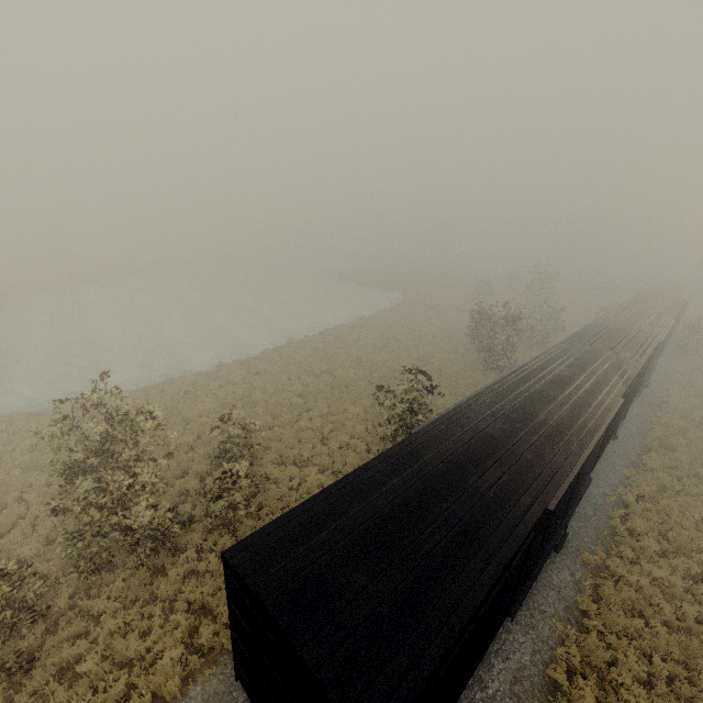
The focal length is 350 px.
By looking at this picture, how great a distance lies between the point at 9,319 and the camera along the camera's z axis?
33.1 meters

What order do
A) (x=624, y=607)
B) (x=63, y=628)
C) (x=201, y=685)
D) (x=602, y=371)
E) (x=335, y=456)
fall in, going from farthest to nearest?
(x=335, y=456) → (x=602, y=371) → (x=624, y=607) → (x=63, y=628) → (x=201, y=685)

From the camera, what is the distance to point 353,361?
2691cm

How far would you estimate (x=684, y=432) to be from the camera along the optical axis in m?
20.1

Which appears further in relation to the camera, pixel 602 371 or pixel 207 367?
pixel 207 367

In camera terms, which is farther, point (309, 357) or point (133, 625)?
point (309, 357)

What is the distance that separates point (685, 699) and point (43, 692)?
15.9m

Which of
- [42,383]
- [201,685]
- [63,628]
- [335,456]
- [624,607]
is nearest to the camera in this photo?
[201,685]

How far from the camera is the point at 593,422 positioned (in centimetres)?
1068

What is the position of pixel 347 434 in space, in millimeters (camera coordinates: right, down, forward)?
(-198, 4265, 18078)

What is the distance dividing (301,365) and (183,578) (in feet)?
52.5

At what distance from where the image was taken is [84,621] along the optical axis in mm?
9648

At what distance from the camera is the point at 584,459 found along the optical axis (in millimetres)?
9031

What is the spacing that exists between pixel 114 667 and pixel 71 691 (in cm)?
88

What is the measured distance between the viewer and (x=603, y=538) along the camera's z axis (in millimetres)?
12977

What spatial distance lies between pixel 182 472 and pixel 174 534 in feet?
11.6

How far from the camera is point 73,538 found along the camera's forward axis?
972 cm

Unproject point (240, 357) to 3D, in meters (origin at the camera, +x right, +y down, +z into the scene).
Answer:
(-8.82, 0.48, 27.80)

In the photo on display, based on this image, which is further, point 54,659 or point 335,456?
point 335,456
